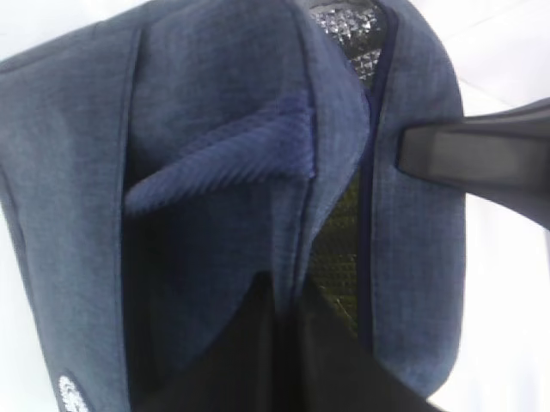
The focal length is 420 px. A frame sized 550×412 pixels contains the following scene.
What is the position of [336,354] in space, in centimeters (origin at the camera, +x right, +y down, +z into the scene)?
(1.1, 3.0, 7.8)

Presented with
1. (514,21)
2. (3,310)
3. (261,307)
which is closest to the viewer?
(261,307)

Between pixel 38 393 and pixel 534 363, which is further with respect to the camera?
pixel 534 363

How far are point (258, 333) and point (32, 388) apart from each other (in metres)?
0.201

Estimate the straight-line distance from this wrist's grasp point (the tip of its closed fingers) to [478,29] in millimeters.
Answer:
533

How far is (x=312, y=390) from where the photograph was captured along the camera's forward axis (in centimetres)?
6.6

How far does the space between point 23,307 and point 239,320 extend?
0.189 m

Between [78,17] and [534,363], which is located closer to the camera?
[78,17]

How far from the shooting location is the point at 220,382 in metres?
0.069

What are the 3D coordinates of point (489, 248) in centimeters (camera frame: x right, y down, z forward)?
(28.4, 7.5, 56.5)

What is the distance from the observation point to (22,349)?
0.224m

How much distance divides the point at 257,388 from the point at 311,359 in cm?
1.3

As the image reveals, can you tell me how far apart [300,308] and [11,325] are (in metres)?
0.197

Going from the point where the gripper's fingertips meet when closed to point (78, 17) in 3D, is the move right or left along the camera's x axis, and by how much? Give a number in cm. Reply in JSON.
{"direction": "left", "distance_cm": 12.6}

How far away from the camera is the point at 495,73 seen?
624 mm

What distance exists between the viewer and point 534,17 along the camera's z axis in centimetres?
50.2

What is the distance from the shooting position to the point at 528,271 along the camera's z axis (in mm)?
619

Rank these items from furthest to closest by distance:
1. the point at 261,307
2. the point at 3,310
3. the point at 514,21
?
the point at 514,21, the point at 3,310, the point at 261,307

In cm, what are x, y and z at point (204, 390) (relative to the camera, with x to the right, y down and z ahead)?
(-1.1, 3.1, 6.6)

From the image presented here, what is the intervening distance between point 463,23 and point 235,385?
1.846 ft

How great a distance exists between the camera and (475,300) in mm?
526

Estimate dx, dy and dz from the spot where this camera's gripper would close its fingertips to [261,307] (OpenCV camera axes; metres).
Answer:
(-0.005, -0.006, -0.026)

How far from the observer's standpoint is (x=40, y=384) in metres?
0.226

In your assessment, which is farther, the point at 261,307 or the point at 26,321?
the point at 26,321

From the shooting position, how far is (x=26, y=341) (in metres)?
0.226

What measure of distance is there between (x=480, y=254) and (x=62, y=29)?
52.0 centimetres

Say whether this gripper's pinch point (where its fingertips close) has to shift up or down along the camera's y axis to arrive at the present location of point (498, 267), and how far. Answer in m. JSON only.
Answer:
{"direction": "down", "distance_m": 0.069}
